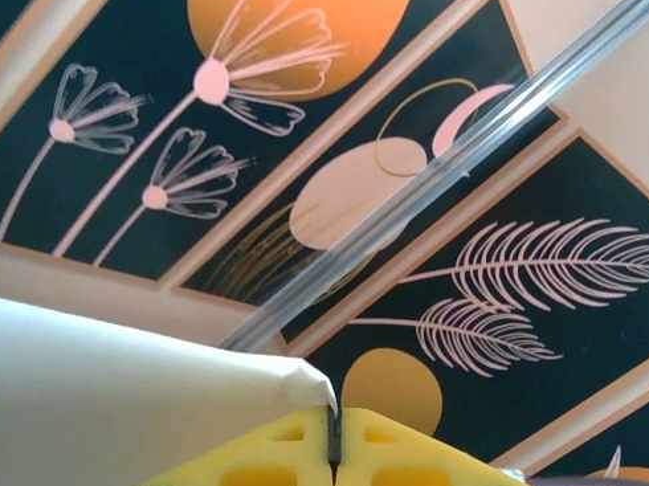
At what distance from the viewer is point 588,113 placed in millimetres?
795

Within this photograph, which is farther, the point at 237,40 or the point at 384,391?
the point at 384,391

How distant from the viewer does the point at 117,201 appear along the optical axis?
0.629 meters

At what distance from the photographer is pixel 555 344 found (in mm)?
746

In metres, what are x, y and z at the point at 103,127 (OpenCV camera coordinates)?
(-0.229, -0.120, 0.544)

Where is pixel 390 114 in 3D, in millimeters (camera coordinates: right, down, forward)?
(93, -181, 741)

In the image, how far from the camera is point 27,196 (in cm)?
56.4

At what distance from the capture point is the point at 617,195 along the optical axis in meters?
0.746

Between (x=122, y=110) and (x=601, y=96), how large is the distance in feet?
2.246

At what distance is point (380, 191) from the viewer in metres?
0.880

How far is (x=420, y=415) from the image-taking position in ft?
2.717

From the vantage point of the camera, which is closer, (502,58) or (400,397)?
(502,58)

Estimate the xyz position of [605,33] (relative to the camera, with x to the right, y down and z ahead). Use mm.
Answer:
(426, -317, 784)

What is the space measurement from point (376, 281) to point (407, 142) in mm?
253

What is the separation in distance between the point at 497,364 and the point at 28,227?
0.659 m

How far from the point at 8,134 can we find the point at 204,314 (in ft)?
1.571

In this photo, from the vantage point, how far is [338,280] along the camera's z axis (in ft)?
3.145

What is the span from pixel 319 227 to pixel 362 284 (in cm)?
13.9

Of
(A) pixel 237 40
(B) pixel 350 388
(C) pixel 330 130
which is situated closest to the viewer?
(A) pixel 237 40

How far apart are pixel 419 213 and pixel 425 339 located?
0.708 feet

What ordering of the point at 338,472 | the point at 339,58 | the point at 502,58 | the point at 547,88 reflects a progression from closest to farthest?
the point at 338,472, the point at 339,58, the point at 502,58, the point at 547,88

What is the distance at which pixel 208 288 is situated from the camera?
0.856m

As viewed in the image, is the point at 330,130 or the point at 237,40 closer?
the point at 237,40
